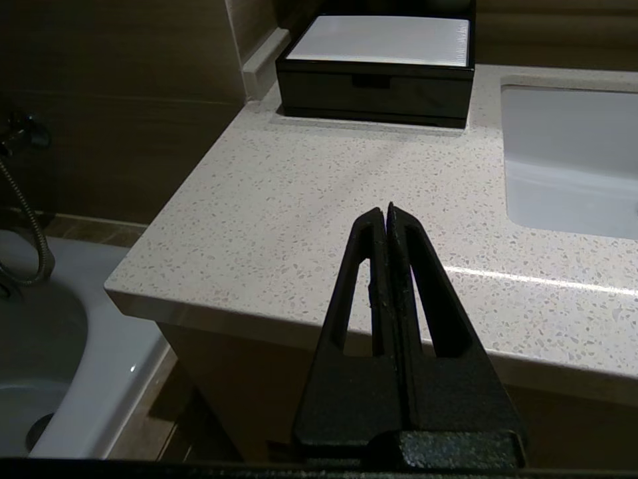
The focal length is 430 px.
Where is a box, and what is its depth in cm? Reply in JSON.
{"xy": [380, 72], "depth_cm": 47.1}
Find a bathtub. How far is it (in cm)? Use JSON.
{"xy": [3, 372], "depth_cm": 90.6}
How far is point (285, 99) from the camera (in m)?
0.52
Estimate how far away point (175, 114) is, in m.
0.61
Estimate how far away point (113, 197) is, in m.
0.79
